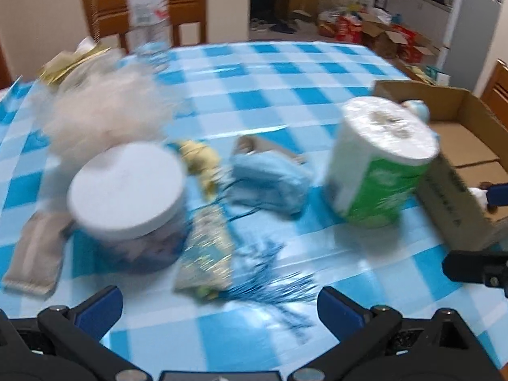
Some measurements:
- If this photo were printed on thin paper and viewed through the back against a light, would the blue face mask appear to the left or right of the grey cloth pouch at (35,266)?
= left
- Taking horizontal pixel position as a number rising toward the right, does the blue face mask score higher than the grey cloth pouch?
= yes
